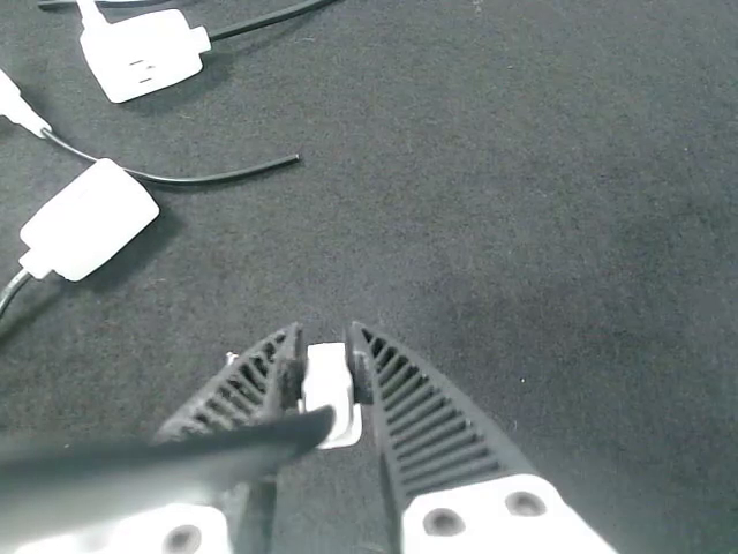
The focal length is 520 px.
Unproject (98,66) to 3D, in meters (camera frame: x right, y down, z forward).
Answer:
(-0.124, -0.095, 0.247)

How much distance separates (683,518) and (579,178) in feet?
0.444

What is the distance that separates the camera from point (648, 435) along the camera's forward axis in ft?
0.618

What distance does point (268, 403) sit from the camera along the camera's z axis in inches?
4.06

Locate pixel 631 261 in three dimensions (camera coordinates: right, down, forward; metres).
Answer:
(0.109, -0.003, 0.213)

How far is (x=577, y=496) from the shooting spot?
0.599 feet

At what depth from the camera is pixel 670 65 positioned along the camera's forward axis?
247 mm

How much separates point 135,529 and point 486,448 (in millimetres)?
55

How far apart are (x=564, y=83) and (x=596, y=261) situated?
9.1cm

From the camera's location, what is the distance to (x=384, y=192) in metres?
0.233

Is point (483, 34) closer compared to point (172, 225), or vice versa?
point (172, 225)

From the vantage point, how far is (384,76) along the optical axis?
25.7 centimetres

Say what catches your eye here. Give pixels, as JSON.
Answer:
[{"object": "small white plug", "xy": [331, 401]}, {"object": "black cord", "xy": [173, 456]}]

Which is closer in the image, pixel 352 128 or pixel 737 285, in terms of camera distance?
pixel 737 285

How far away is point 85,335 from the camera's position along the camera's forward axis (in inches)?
8.57

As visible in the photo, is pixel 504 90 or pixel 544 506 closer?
pixel 544 506

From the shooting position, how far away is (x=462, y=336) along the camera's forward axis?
0.206m

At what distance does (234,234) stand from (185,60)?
9.4 cm
